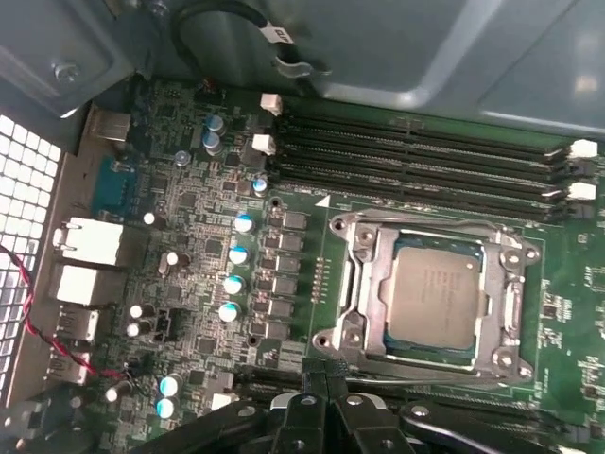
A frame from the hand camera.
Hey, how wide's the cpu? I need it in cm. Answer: 4.0 centimetres
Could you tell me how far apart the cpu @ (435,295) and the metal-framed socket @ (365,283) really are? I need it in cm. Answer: 3.2 centimetres
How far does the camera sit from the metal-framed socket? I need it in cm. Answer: 17.5 centimetres
